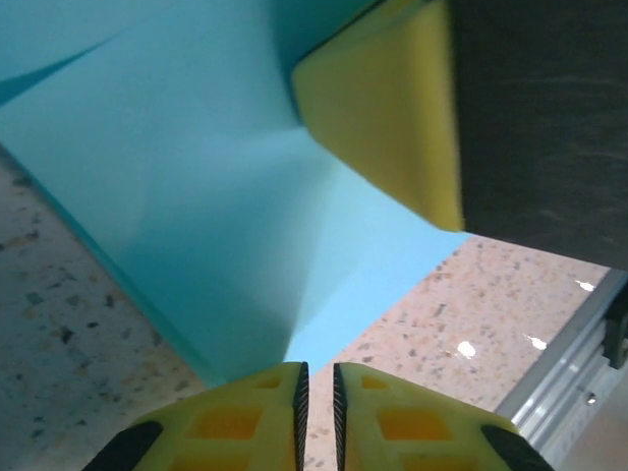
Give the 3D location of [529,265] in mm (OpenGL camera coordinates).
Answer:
(94, -13, -171)

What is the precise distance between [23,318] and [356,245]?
2.89 inches

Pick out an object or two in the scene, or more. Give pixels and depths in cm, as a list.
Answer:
- light-blue paper [193,196]: 7.7 cm
- metal rail [575,339]: 24.0 cm

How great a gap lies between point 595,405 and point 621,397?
85 mm

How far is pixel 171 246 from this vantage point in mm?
77

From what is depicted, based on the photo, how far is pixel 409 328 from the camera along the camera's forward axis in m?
0.133

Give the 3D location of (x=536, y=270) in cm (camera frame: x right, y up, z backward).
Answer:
(10.0, -1.6, -17.6)

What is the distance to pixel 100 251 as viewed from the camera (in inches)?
2.77

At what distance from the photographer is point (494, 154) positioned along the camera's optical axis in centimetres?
5.4

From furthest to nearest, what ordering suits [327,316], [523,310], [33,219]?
[523,310] > [327,316] > [33,219]

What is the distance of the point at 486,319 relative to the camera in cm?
16.3

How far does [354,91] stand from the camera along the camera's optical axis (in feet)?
0.205

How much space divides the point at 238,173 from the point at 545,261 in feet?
0.513

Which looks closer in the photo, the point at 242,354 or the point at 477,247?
the point at 242,354

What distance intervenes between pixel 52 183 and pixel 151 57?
2.6cm

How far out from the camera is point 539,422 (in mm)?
252

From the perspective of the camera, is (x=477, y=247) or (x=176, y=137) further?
(x=477, y=247)

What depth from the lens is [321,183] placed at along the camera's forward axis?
0.306 feet
